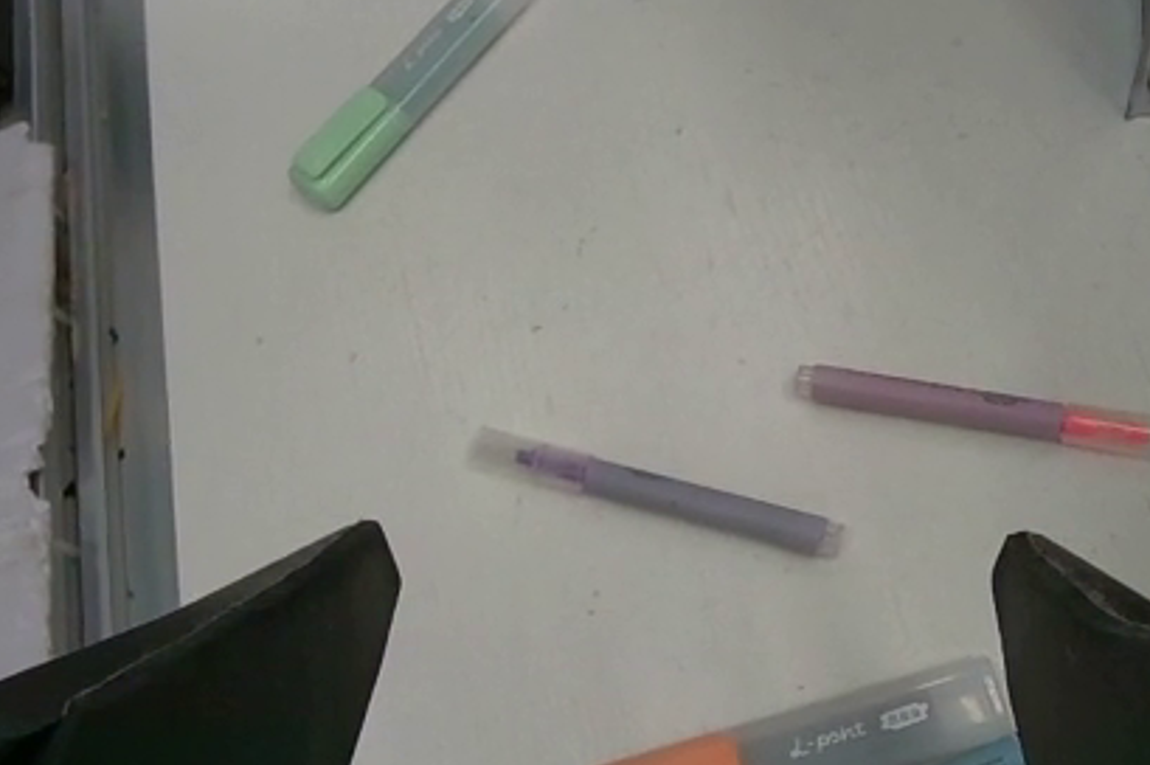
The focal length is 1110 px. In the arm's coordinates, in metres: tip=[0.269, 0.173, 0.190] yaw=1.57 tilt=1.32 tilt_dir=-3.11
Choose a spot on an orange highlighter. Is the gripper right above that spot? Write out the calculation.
Orange highlighter: at (780, 763)
Spot straight below the gripper: (788, 750)
Error right in the picture ≈ -0.002 m
Error up in the picture ≈ -0.003 m
Picture right, in the arm's axes = (cos(yaw), sin(yaw)) = (cos(1.57), sin(1.57)) = (0.001, 1.000)
Picture up, in the arm's axes = (-sin(yaw), cos(yaw)) = (-1.000, 0.001)
Move = error right * picture right + error up * picture up = -0.002 * (0.001, 1.000) + (-0.003) * (-1.000, 0.001) = (0.003, -0.002) m
Goal = tip + move = (0.269, 0.173) + (0.003, -0.002) = (0.272, 0.171) m
Distance to move = sqrt(0.003^2 + (-0.002)^2) = 0.004 m
Lined up (within 0.02 m)? 0.004 < 0.02, so yes
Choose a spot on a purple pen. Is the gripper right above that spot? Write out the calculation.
Purple pen: at (656, 490)
Spot straight below the gripper: (788, 750)
Error right in the picture ≈ -0.039 m
Error up in the picture ≈ 0.078 m
Picture right, in the arm's axes = (cos(yaw), sin(yaw)) = (cos(1.57), sin(1.57)) = (0.001, 1.000)
Picture up, in the arm's axes = (-sin(yaw), cos(yaw)) = (-1.000, 0.001)
Move = error right * picture right + error up * picture up = -0.039 * (0.001, 1.000) + 0.078 * (-1.000, 0.001) = (-0.078, -0.039) m
Goal = tip + move = (0.269, 0.173) + (-0.078, -0.039) = (0.191, 0.134) m
Distance to move = sqrt((-0.078)^2 + (-0.039)^2) = 0.087 m
Lined up (within 0.02 m)? 0.087 >= 0.02, so no
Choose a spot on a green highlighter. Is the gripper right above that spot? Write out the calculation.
Green highlighter: at (406, 85)
Spot straight below the gripper: (788, 750)
Error right in the picture ≈ -0.138 m
Error up in the picture ≈ 0.241 m
Picture right, in the arm's axes = (cos(yaw), sin(yaw)) = (cos(1.57), sin(1.57)) = (0.001, 1.000)
Picture up, in the arm's axes = (-sin(yaw), cos(yaw)) = (-1.000, 0.001)
Move = error right * picture right + error up * picture up = -0.138 * (0.001, 1.000) + 0.241 * (-1.000, 0.001) = (-0.241, -0.138) m
Goal = tip + move = (0.269, 0.173) + (-0.241, -0.138) = (0.028, 0.035) m
Distance to move = sqrt((-0.241)^2 + (-0.138)^2) = 0.278 m
Lined up (within 0.02 m)? 0.278 >= 0.02, so no
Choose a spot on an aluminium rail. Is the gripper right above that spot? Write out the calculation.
Aluminium rail: at (94, 170)
Spot straight below the gripper: (788, 750)
Error right in the picture ≈ -0.282 m
Error up in the picture ≈ 0.236 m
Picture right, in the arm's axes = (cos(yaw), sin(yaw)) = (cos(1.57), sin(1.57)) = (0.001, 1.000)
Picture up, in the arm's axes = (-sin(yaw), cos(yaw)) = (-1.000, 0.001)
Move = error right * picture right + error up * picture up = -0.282 * (0.001, 1.000) + 0.236 * (-1.000, 0.001) = (-0.236, -0.282) m
Goal = tip + move = (0.269, 0.173) + (-0.236, -0.282) = (0.033, -0.109) m
Distance to move = sqrt((-0.236)^2 + (-0.282)^2) = 0.368 m
Lined up (within 0.02 m)? 0.368 >= 0.02, so no
